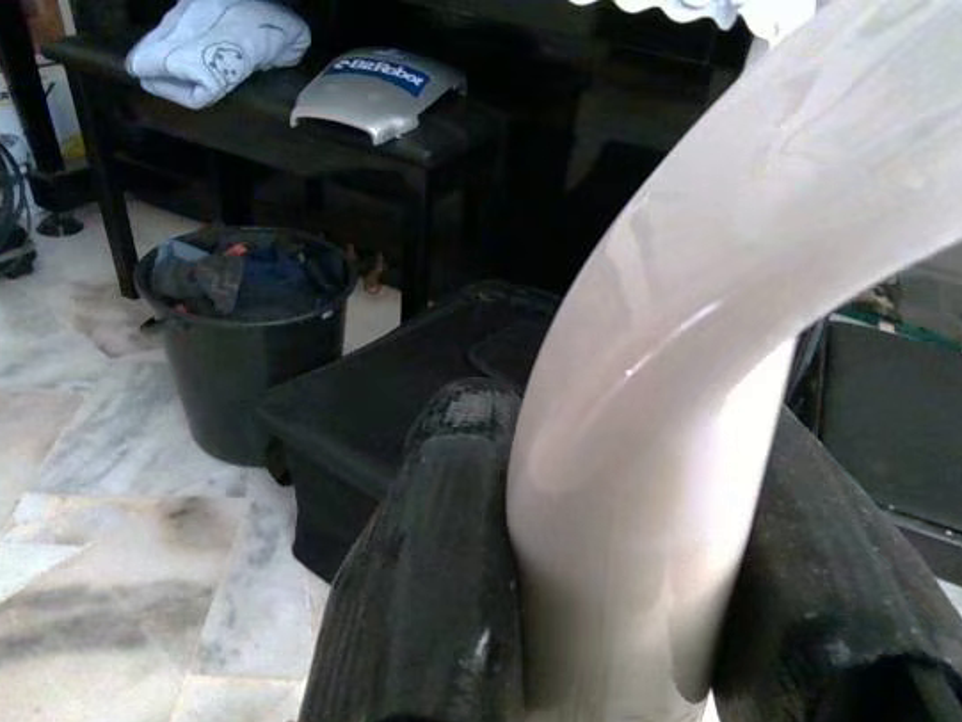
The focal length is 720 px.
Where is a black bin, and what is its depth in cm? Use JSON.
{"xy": [232, 356], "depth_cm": 89.3}
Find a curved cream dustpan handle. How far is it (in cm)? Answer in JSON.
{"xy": [895, 132], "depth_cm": 6.6}
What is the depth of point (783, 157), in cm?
7.2
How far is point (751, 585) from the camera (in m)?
0.064
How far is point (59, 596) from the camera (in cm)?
84.1
